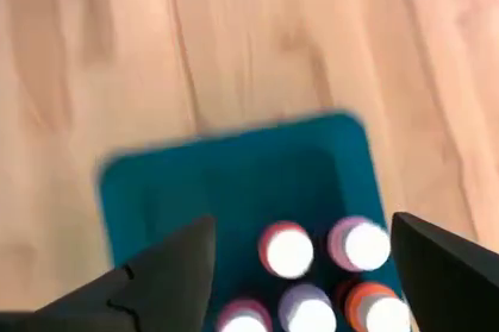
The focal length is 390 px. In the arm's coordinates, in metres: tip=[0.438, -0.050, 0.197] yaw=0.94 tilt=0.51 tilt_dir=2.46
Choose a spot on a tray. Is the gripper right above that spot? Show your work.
Tray: at (236, 182)
Going straight down, the gripper lands at: (288, 228)
Offset right in the image ≈ -0.038 m
Offset up in the image ≈ 0.037 m
Image right, in the arm's axes = (cos(yaw), sin(yaw)) = (cos(0.94), sin(0.94)) = (0.590, 0.808)
Image up, in the arm's axes = (-sin(yaw), cos(yaw)) = (-0.808, 0.590)
Move = offset right × image right + offset up × image up = -0.038 × (0.590, 0.808) + 0.037 × (-0.808, 0.590) = (-0.052, -0.009) m
New position = tip + move = (0.438, -0.050) + (-0.052, -0.009) = (0.386, -0.059) m
Distance to move = √((-0.052)² + (-0.009)²) = 0.053 m
Lined up (within 0.02 m)? 0.053 ≥ 0.02, so no
